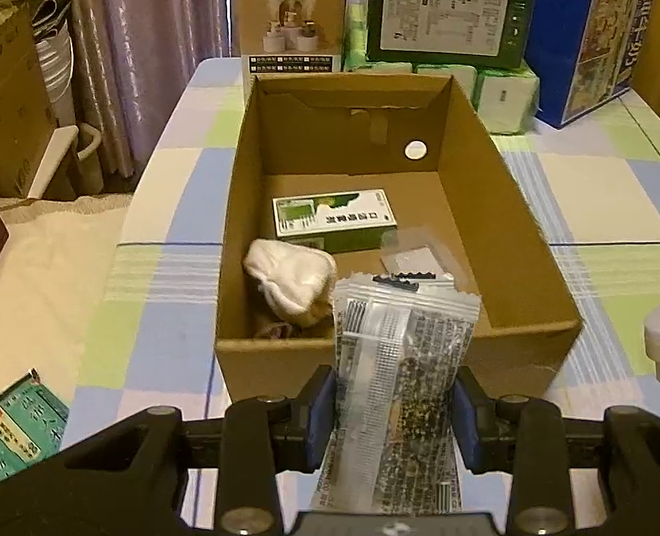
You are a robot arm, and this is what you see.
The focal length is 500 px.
In this image, the depth of the point at (394, 155) is roughly 57 cm.
The real-world distance between the point at (498, 458) and the point at (364, 132) is approximately 49 cm.
Between the point at (644, 444) and the point at (364, 132), the more distant from the lens is the point at (364, 132).
